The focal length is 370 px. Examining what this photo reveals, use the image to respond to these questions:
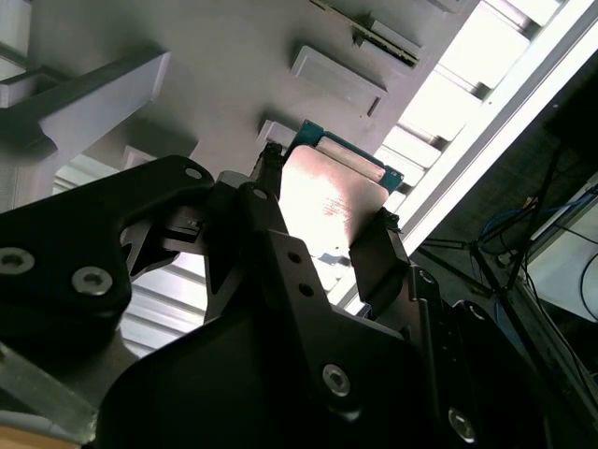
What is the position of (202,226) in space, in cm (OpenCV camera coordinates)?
(-2.9, 0.1, 11.1)

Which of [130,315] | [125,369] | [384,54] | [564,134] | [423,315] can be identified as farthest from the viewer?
[564,134]

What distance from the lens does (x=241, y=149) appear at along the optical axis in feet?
0.819

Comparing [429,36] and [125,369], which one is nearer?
[125,369]

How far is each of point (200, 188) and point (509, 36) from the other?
0.209 meters

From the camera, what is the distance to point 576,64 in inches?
8.65

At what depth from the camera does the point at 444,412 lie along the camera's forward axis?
0.068 metres

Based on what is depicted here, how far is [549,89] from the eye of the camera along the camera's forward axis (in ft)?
0.749

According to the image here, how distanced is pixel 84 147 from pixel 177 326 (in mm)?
246

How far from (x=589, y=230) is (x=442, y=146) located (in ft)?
3.811

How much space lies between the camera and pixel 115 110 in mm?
179

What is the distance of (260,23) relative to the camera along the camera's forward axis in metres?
0.207

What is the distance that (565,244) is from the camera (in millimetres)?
1140

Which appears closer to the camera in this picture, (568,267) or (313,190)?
(313,190)

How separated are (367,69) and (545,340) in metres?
1.158

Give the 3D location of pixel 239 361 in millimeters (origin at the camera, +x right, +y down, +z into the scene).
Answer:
(-11, 25, 67)

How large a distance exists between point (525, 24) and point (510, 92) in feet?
0.123

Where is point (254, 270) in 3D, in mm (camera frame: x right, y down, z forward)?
(-10, 11, 87)

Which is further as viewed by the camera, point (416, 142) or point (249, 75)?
point (416, 142)

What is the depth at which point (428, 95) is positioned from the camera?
233 millimetres

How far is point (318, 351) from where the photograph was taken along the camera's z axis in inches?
2.63

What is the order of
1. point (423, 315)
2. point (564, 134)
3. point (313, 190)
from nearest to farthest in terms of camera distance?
point (423, 315) → point (313, 190) → point (564, 134)

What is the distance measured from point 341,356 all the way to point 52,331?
0.050 metres
